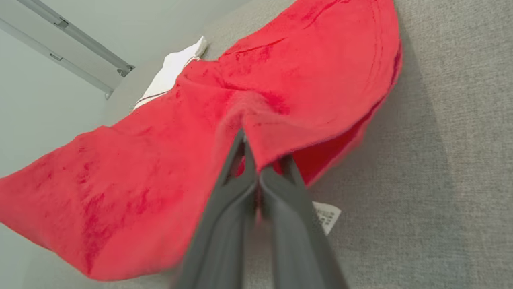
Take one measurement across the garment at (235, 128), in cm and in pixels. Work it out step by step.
Physical size ≈ 32.0 cm
Endpoints: (44, 247), (398, 29)
Size in the image = sqrt((398 - 44)^2 + (247 - 29)^2) = 416 px
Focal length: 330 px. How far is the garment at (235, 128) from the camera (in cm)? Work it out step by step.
Depth = focal length * physical size / size in the image = 330 * 32.0 / 416 = 25.4 cm
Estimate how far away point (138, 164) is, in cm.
29.9
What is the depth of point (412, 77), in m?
0.214
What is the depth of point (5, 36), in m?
0.961
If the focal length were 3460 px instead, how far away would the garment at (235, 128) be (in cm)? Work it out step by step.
Depth = focal length * physical size / size in the image = 3460 * 32.0 / 416 = 266.2 cm
